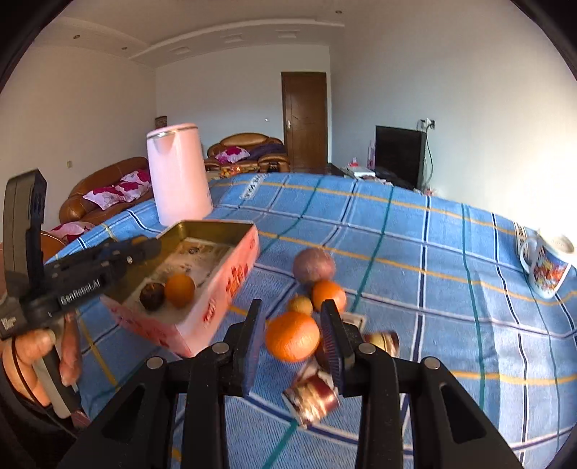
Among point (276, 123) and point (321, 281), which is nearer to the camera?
point (321, 281)

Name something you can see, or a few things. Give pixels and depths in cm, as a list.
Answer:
- tangerine [293,336]: 16.4 cm
- counter [433,288]: 24.2 cm

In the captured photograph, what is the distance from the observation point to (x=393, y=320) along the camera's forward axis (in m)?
0.209

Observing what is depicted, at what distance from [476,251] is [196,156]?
57.8cm

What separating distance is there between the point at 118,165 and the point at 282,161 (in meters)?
2.487

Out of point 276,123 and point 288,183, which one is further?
point 276,123

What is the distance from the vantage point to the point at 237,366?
0.230 feet

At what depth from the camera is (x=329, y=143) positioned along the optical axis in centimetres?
411.8

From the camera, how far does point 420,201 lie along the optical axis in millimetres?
370

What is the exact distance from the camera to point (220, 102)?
3394 mm

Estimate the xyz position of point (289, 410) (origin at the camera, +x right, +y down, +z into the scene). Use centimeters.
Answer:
(-0.2, 12.5, 13.8)

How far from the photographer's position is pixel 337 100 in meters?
3.274

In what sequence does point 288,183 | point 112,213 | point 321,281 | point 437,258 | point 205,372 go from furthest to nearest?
point 112,213 → point 288,183 → point 437,258 → point 321,281 → point 205,372

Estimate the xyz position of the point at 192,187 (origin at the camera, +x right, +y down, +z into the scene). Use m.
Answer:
(-0.210, -0.130, 0.428)

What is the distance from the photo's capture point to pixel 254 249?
1.004 ft

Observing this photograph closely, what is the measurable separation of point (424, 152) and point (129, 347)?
1733 millimetres

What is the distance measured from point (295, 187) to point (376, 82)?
7.963 feet

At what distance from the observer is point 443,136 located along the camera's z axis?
1.147m
